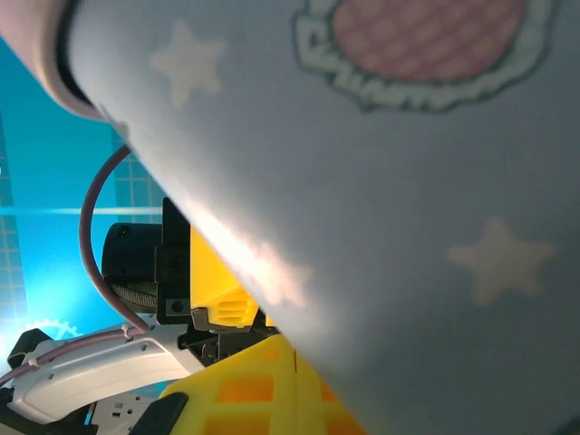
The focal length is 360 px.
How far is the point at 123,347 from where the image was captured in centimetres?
31.2

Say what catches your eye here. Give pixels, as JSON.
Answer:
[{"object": "purple cable", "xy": [86, 236]}]

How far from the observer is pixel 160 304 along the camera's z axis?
0.611ft

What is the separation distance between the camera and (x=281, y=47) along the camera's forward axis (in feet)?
0.14

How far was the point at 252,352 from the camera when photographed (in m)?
0.08

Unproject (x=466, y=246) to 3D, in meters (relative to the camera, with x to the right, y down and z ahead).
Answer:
(0.019, 0.003, 0.039)

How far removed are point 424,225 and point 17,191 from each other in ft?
2.75

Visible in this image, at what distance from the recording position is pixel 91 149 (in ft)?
2.23

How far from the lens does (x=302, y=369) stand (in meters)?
0.07

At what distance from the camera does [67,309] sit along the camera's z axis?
0.73m

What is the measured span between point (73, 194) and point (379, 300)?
30.96 inches

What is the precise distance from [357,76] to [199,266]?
3.98 inches

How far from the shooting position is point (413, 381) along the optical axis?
4.4cm

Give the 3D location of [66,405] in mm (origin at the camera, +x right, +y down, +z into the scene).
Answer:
(-214, 176, 334)

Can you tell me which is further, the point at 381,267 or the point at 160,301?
the point at 160,301

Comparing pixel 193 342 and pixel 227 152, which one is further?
pixel 193 342

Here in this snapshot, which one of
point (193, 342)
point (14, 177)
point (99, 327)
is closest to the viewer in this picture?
point (193, 342)

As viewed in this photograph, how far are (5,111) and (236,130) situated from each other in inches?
32.15
